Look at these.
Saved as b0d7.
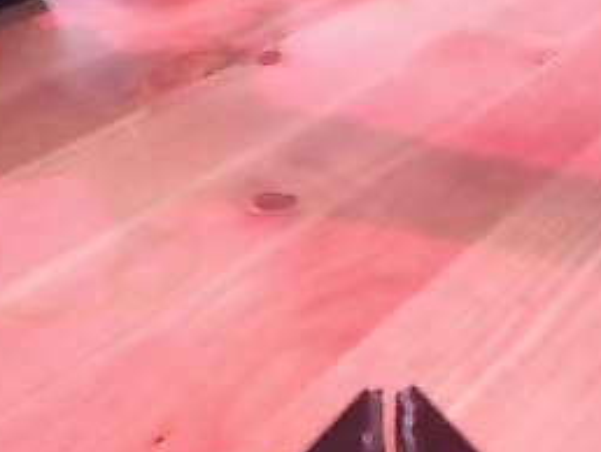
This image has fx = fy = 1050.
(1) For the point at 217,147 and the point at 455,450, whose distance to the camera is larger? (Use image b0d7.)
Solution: point at 217,147
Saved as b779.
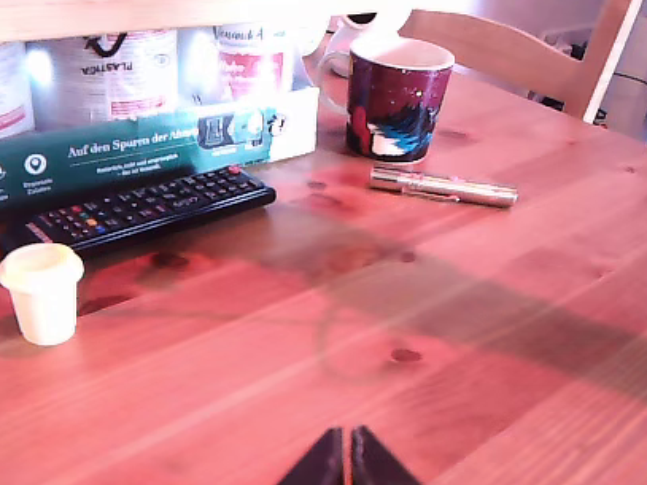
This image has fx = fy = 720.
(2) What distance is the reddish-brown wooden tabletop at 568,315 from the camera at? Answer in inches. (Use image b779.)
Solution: 16.8
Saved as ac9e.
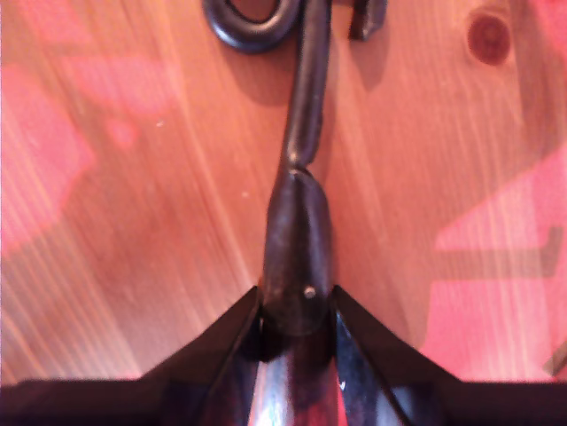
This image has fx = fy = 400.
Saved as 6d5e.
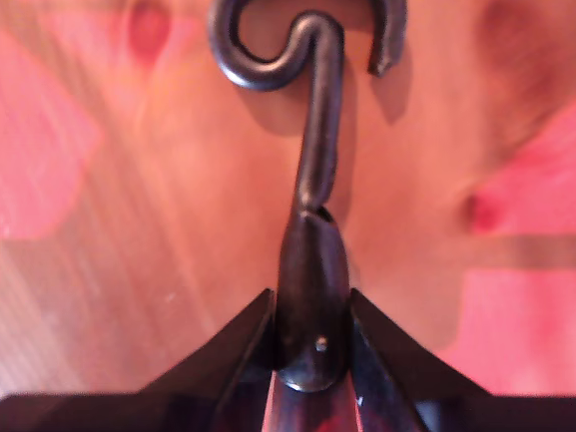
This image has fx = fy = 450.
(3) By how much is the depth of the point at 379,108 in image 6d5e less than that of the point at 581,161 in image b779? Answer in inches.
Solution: 20.6
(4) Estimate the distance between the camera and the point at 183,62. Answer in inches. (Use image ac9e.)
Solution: 4.5
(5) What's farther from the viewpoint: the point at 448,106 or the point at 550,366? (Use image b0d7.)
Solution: point at 448,106
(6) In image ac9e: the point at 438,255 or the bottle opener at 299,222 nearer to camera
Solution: bottle opener at 299,222
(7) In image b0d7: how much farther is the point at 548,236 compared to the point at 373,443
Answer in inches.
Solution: 10.2
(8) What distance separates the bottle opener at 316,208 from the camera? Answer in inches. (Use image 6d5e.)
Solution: 4.9
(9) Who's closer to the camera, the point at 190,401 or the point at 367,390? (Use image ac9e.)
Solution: point at 190,401
